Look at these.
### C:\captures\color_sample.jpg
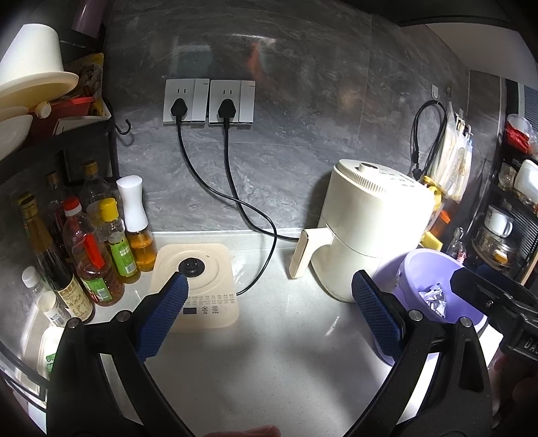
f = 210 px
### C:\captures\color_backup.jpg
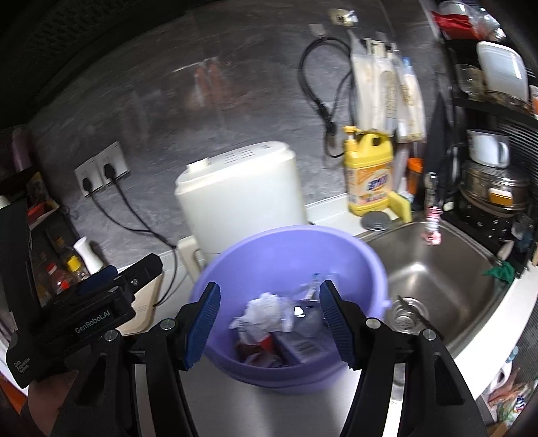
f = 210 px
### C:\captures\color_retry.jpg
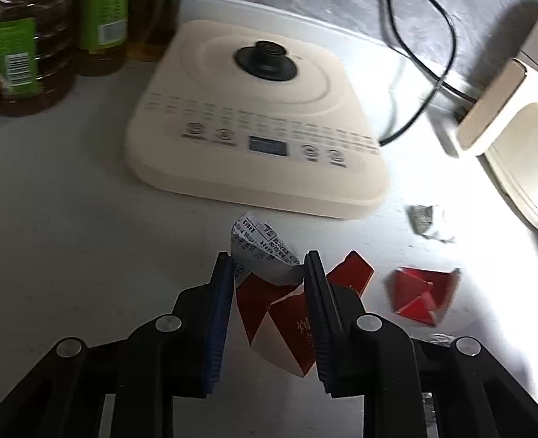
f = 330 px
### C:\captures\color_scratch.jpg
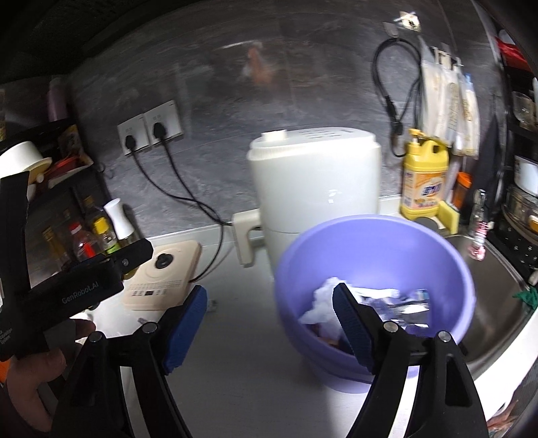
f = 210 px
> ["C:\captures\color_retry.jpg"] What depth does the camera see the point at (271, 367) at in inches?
around 5.8 inches
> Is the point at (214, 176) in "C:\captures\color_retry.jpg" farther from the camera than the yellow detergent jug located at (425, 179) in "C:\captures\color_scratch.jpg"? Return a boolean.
false
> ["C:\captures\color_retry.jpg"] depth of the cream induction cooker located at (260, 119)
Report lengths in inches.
around 8.4 inches
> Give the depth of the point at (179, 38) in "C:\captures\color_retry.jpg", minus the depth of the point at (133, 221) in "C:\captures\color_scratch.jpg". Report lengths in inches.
-10.6 inches
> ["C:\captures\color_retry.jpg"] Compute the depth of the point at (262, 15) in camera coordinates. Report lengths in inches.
around 11.9 inches
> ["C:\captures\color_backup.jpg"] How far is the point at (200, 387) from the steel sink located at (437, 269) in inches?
around 25.0 inches
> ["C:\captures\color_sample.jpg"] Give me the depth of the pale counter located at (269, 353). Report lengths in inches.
around 11.3 inches
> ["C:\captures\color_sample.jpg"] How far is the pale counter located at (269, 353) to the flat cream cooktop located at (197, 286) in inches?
around 7.2 inches
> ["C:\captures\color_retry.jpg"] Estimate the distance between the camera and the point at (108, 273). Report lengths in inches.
around 5.9 inches
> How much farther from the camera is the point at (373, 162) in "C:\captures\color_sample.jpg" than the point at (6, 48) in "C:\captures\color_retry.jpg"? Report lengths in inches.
14.0 inches
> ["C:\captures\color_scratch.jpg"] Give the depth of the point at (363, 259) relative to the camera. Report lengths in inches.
around 10.2 inches
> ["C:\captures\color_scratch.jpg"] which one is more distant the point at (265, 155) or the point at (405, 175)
the point at (405, 175)
